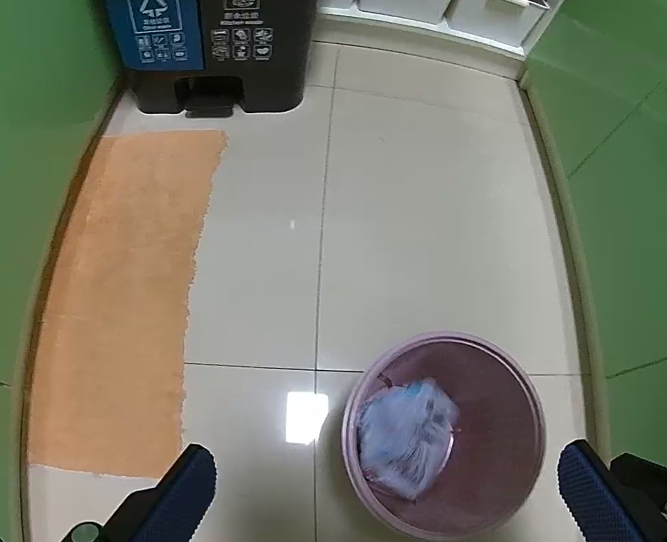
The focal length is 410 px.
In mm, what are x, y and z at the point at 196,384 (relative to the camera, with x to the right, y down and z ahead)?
(-198, 155, 550)

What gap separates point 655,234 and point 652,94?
0.751 ft

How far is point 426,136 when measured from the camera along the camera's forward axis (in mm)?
789

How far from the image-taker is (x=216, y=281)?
2.026 ft

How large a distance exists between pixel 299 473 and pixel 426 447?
179 millimetres

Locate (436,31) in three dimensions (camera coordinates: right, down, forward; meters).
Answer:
(0.224, -0.583, 0.846)

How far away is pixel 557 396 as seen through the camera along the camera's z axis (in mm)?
592

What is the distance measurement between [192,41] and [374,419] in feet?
2.180

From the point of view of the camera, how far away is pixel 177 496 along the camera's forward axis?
0.272 feet

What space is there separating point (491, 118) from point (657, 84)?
16.89 inches

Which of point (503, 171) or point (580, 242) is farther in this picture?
point (503, 171)

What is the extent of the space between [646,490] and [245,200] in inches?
26.19

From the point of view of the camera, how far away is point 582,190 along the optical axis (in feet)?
2.146

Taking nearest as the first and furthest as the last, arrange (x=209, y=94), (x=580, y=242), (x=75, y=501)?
(x=75, y=501) < (x=580, y=242) < (x=209, y=94)

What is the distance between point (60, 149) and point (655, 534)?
2.602 feet

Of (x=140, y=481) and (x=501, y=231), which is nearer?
(x=140, y=481)

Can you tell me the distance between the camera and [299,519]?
0.484m

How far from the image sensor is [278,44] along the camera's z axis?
2.070 ft

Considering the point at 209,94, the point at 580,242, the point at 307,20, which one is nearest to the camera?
the point at 307,20

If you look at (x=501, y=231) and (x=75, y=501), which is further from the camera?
(x=501, y=231)

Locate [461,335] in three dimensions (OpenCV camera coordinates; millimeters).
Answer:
(129, 64, 400)

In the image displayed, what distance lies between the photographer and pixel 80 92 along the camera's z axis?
1.935 feet

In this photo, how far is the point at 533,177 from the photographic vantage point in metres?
0.785
